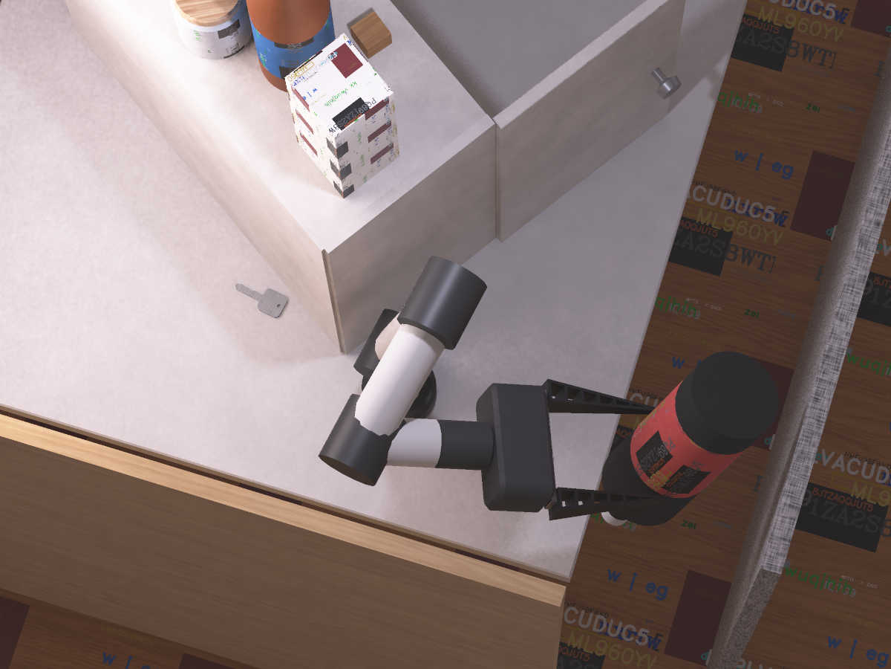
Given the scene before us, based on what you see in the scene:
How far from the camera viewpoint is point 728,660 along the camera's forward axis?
374.9 centimetres

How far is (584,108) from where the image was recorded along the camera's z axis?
3456 mm

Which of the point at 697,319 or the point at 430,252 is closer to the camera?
the point at 430,252

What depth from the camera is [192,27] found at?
3.228 meters

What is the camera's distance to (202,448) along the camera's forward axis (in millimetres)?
3656

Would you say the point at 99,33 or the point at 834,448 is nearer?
the point at 99,33

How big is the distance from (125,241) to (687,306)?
1.043 m

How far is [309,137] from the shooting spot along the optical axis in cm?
321.2

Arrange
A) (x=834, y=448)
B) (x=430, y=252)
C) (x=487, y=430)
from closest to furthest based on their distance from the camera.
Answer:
(x=487, y=430)
(x=430, y=252)
(x=834, y=448)

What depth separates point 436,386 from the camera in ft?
11.930

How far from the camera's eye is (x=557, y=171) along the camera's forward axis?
3.605 meters

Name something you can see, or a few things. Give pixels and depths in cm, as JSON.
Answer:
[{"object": "bottle", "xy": [691, 436], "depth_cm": 319.5}, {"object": "block", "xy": [371, 35], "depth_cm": 328.9}]

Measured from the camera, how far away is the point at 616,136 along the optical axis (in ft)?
11.994

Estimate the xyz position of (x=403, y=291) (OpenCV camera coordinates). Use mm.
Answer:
(-44, -46, 3612)

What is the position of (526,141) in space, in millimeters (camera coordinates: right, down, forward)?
(80, -191, 3403)

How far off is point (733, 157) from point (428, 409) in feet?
3.461

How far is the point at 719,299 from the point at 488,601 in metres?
1.284

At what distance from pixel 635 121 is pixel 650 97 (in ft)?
0.186
